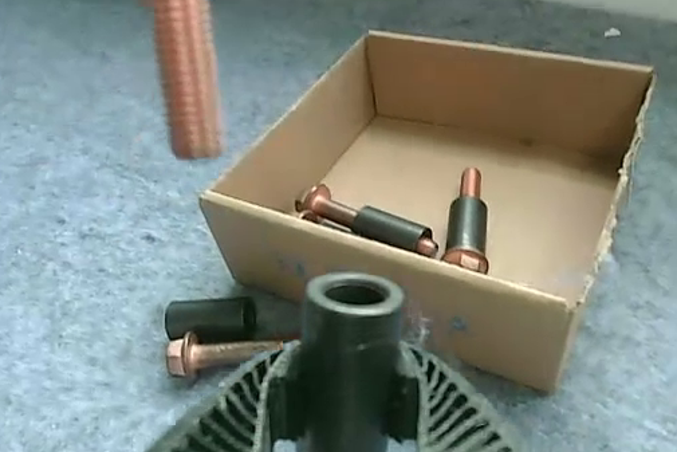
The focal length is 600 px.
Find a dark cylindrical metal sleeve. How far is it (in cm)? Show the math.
Location: (351, 310)
Edges: (298, 369), (393, 380)
Size in the image = sqrt((393 - 298)^2 + (380 - 369)^2) = 96 px
Actual size: about 1.8 cm
Distance = focal length * actual size / size in the image = 600 * 1.8 / 96 = 11.2 cm
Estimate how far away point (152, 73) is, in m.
0.435
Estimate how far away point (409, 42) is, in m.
0.320
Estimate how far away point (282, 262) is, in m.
0.247
